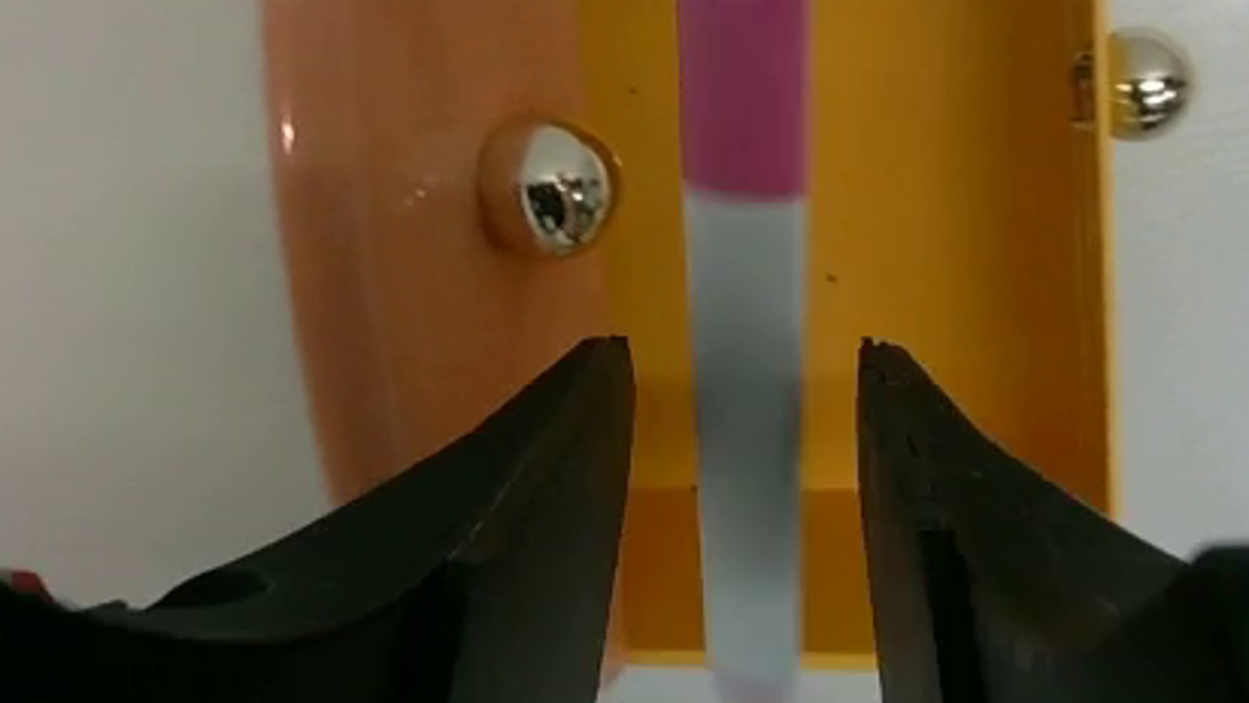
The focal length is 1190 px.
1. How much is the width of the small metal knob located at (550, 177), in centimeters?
approximately 2.0 centimeters
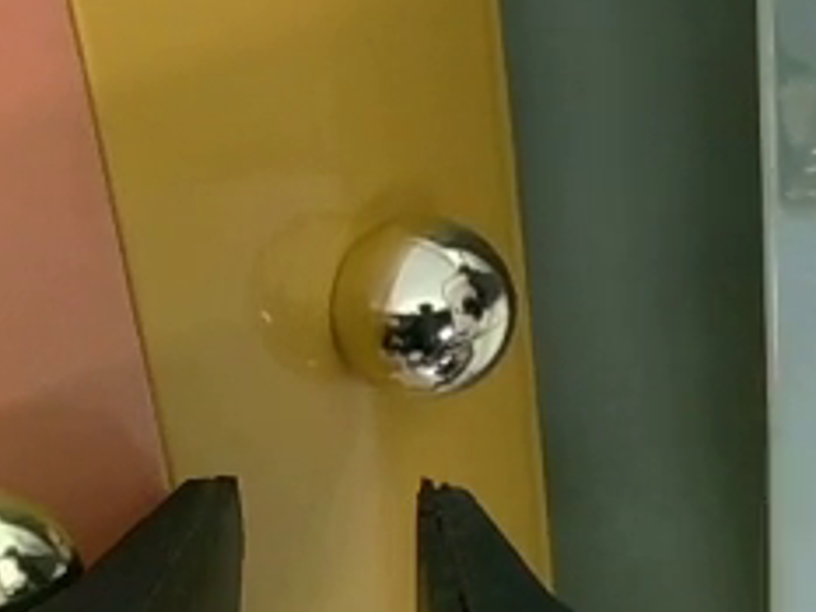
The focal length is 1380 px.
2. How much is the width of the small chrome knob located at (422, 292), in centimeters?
approximately 2.2 centimeters
